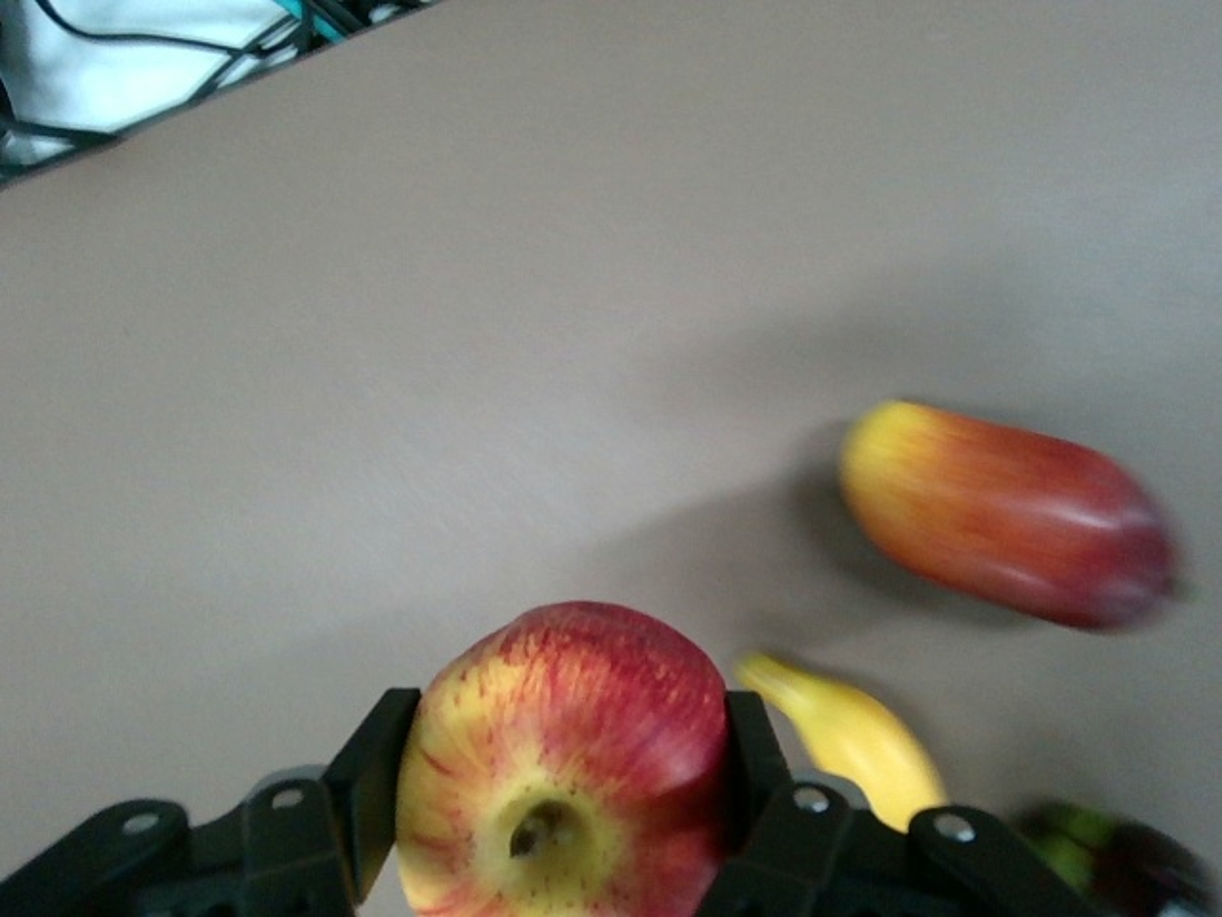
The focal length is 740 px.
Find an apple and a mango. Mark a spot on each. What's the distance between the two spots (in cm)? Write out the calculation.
Apple: at (564, 755), depth ≈ 12.4 cm
Mango: at (1003, 512), depth ≈ 24.4 cm
Gap in the image plane ≈ 14.1 cm
Depth gap = 24.4 - 12.4 = 12.0 cm
Distance = sqrt(gap in the image plane^2 + depth gap^2) = sqrt(14.1^2 + 12.0^2) = 18.5 cm
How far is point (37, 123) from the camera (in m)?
0.34
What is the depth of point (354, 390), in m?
0.33
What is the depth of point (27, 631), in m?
0.35
